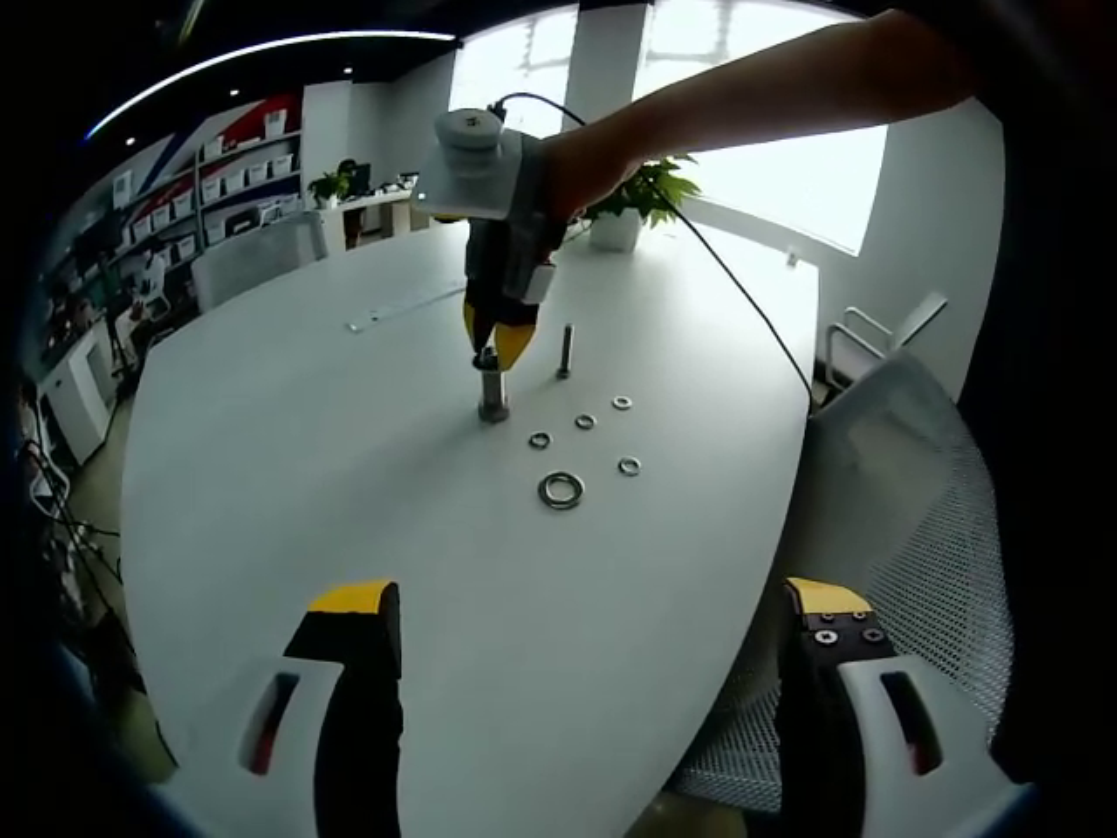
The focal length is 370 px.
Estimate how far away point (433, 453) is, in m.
0.30
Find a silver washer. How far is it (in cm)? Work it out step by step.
Location: (552, 479)
Endpoints: (538, 490), (583, 490)
Apparent span = 583 - 538 = 45 px
Actual span ≈ 3.5 cm
Distance from the camera = focal length * actual span / apparent span = 370 * 3.5 / 45 = 28.8 cm
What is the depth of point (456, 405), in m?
0.35
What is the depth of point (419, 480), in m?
0.27
